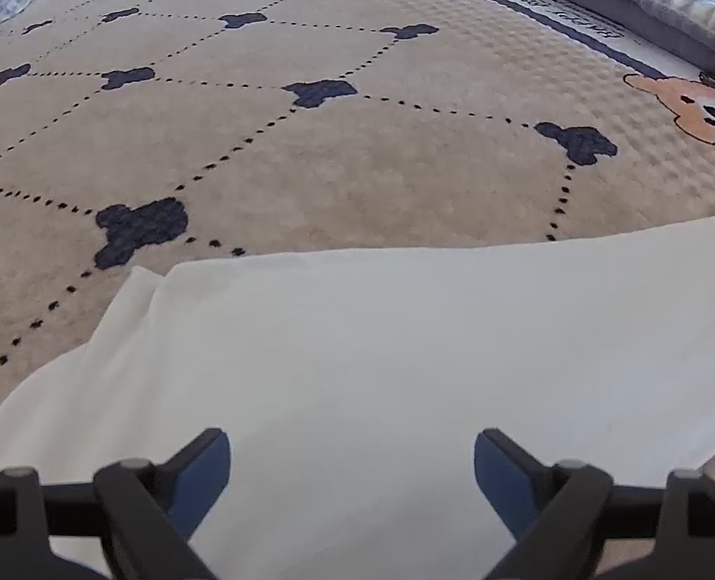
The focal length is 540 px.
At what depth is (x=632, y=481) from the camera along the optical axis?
0.581 feet

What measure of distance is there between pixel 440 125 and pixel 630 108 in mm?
189

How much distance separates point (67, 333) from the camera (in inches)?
9.52

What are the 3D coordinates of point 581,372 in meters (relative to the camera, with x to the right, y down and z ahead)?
(0.096, 0.035, 0.214)

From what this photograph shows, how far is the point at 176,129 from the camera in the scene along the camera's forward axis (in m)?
0.390

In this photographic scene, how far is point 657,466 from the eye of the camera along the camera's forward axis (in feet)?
0.596

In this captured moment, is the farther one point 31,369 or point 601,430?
point 31,369

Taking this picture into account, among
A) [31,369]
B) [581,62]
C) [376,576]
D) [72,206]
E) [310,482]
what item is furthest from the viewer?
[581,62]

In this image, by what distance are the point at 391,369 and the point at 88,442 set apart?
0.126 m

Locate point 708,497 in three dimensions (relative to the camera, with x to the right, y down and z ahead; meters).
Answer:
(0.063, 0.036, 0.076)

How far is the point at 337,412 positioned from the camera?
0.200 meters

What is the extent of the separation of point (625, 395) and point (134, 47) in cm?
62.8

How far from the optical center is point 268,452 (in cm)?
18.6

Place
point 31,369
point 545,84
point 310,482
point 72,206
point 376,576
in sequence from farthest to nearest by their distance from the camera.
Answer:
1. point 545,84
2. point 72,206
3. point 31,369
4. point 310,482
5. point 376,576

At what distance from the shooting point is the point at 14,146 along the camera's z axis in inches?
15.90

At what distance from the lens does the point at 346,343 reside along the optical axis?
0.223 meters

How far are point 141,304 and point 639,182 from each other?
32.8cm

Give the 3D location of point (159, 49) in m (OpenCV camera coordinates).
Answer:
(-0.231, -0.285, 0.555)

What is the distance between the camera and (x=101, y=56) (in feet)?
1.826

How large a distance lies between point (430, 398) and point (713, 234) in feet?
0.750

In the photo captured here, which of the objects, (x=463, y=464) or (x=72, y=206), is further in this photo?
(x=72, y=206)

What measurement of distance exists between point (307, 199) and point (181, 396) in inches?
5.97
